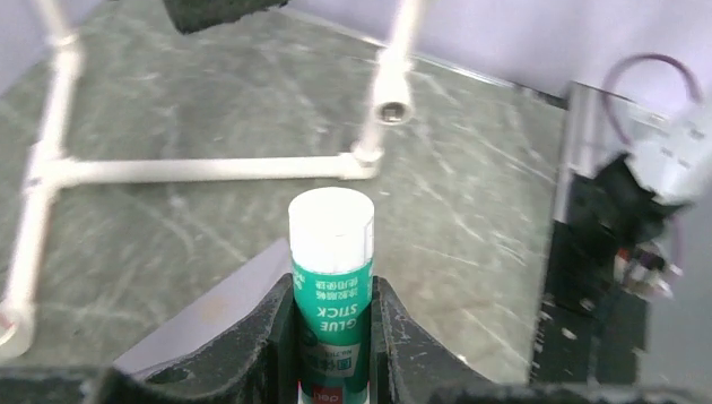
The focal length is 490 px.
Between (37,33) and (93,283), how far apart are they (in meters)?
0.363

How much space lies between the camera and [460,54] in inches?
31.17

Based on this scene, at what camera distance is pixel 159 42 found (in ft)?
2.308

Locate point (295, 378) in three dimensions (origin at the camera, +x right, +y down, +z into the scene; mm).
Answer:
(-15, 45, 121)

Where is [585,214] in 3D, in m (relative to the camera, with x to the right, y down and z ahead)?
(0.276, 0.015, 0.581)

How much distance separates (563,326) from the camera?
21.31 inches

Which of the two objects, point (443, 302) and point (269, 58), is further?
point (269, 58)

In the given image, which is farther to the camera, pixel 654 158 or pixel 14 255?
pixel 14 255

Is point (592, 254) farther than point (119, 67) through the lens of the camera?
No

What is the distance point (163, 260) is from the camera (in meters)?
0.525

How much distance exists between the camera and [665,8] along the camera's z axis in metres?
0.643

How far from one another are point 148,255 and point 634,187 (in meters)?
0.510

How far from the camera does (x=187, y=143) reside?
615 mm

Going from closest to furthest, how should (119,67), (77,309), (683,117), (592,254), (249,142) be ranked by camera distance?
1. (683,117)
2. (77,309)
3. (592,254)
4. (249,142)
5. (119,67)

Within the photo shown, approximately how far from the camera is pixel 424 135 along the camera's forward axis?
0.672m

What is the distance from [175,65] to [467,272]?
0.480 metres

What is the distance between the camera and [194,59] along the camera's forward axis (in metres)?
0.694

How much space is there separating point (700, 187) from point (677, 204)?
0.083 ft

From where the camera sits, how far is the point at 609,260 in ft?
1.871

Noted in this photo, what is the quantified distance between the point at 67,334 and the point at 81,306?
0.030 meters

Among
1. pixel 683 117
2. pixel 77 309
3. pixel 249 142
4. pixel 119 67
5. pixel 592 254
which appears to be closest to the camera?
pixel 683 117

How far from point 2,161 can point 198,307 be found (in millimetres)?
300

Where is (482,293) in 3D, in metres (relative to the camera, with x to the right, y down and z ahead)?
(0.144, 0.105, 0.552)
